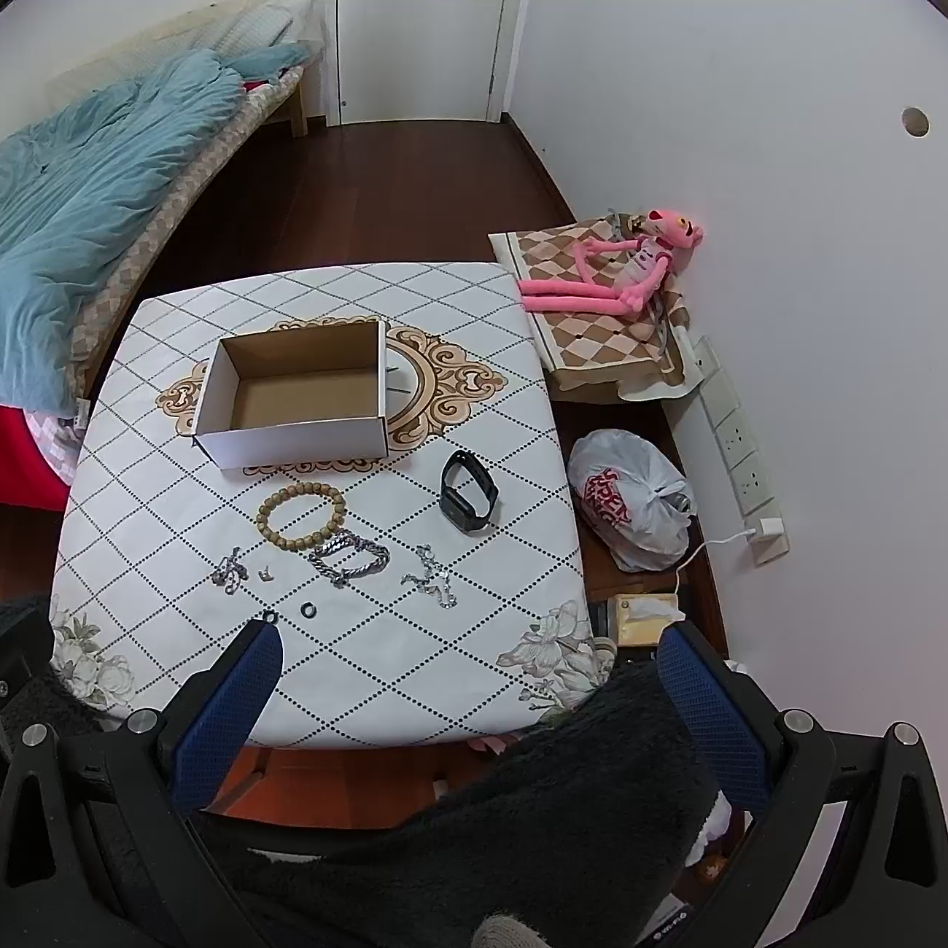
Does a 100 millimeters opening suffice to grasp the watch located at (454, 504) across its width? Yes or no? yes
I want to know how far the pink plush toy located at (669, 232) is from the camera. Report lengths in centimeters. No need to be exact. 70
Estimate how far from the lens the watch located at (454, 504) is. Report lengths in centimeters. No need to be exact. 40
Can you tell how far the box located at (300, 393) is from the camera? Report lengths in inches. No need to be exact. 18
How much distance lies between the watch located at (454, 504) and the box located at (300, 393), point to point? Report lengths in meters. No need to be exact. 0.21
